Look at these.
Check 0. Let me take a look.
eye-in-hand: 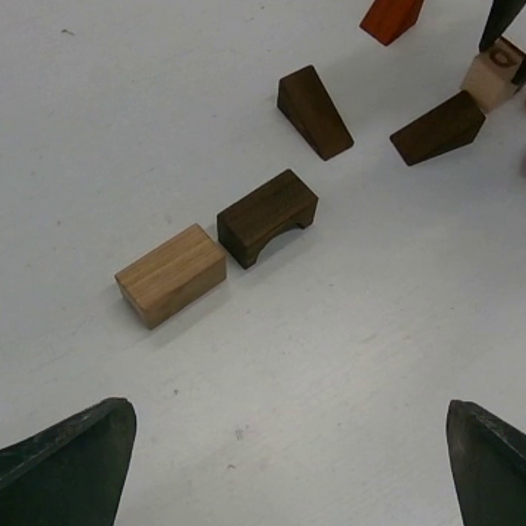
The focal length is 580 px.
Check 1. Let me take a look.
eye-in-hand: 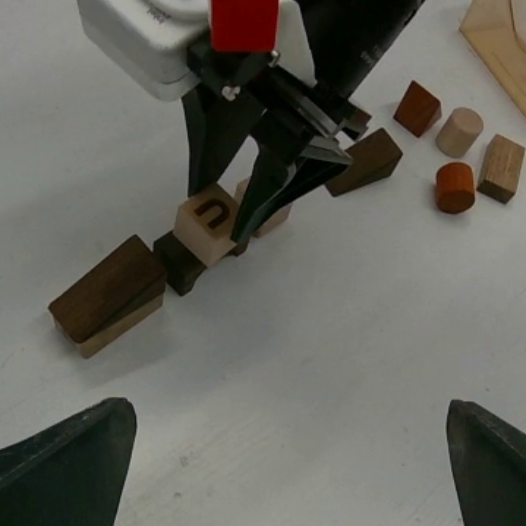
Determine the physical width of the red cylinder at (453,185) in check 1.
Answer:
A grasp on the red cylinder at (453,185) in check 1 requires a jaw opening of about 31mm.
